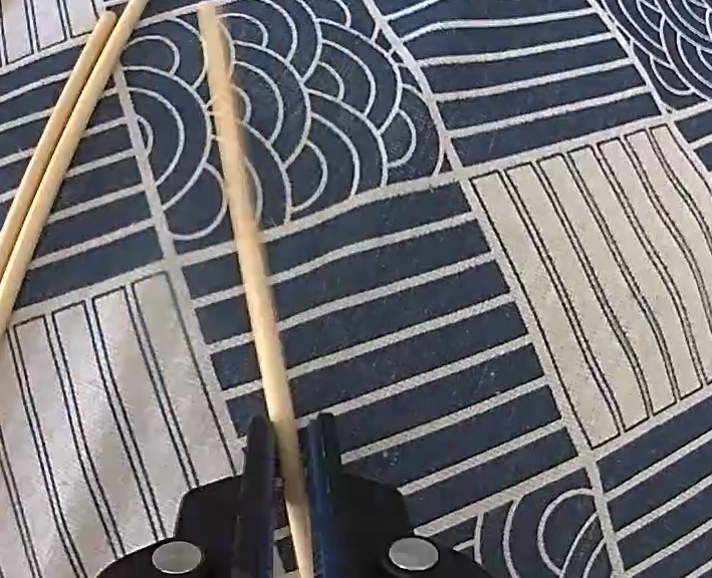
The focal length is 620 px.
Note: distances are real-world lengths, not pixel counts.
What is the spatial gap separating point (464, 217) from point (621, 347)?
5.0 cm

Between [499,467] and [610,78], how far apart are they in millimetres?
115

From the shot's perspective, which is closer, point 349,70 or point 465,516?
point 465,516

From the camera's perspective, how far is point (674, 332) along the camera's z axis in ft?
0.472

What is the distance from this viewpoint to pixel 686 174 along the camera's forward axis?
158mm

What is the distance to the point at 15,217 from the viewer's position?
133 mm

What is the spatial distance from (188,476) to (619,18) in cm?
18.1

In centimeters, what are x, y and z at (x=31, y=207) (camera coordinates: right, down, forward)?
(-7.8, -2.0, 13.4)

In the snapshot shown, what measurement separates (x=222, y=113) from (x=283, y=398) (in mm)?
71

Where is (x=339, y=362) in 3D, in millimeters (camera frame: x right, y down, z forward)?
(-3, 16, 133)

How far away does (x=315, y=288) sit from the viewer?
0.138m

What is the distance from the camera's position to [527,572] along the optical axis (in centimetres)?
12.4

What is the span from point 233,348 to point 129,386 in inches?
0.97

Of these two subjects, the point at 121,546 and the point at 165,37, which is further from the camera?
the point at 165,37

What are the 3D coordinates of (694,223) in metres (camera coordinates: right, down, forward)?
(0.095, -0.018, 0.153)

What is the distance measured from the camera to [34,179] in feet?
0.447

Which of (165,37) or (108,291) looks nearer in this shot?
(108,291)

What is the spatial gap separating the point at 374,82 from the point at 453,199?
0.123 ft

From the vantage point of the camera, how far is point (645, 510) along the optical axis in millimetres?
131

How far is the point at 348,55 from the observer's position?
6.19 inches

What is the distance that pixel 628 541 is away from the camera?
128 mm
